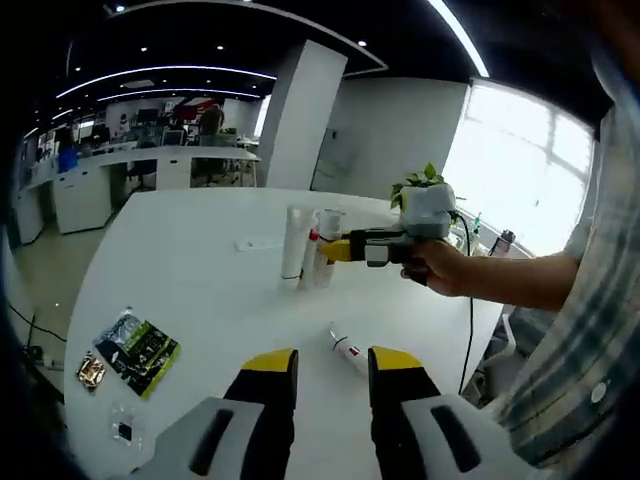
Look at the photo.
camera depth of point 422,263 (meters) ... 0.291
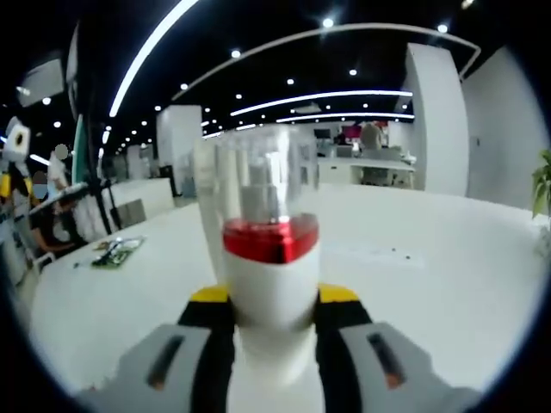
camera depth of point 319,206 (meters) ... 0.525
